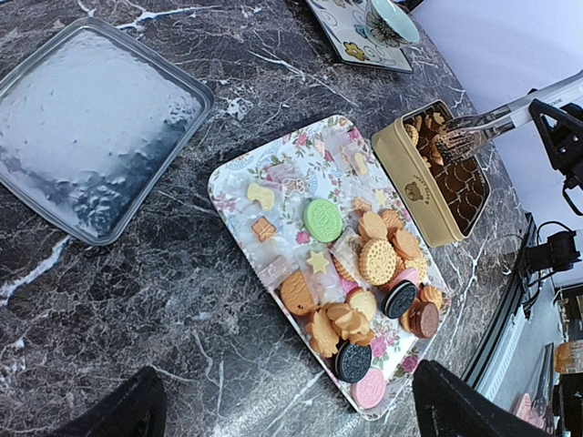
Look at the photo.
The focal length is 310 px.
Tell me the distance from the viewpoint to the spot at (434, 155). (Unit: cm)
Roughly 39.2 cm from the viewpoint.
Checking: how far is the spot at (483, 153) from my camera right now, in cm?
Estimated at 62.2 cm.
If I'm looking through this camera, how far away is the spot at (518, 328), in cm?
Maybe 50.8 cm.
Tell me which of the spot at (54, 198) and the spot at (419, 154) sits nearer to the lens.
The spot at (54, 198) is closer.
